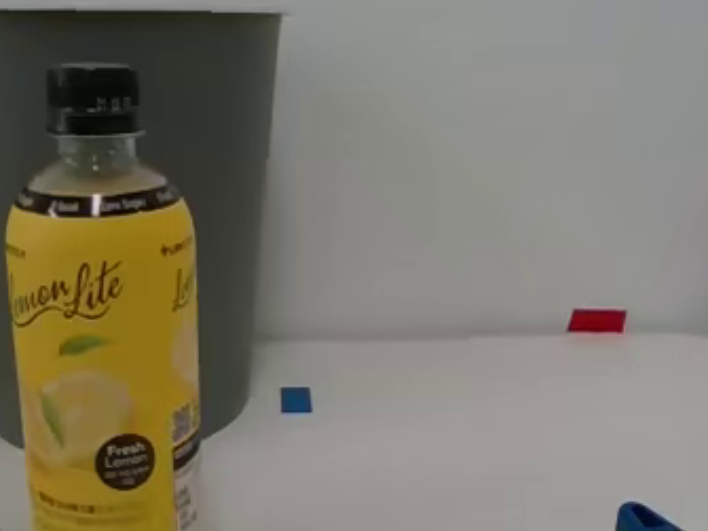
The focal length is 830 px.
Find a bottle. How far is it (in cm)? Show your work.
Location: (102, 273)
Edges: (17, 359), (197, 352)
Apparent size = √((197 − 17)² + (359 − 352)²) = 180 px
Actual size ≈ 5.9 cm
Distance from the camera = focal length × actual size ÷ apparent size = 830 × 5.9 ÷ 180 = 27.2 cm
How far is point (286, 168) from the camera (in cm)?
57.5
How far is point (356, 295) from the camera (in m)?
0.61
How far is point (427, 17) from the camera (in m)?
0.55
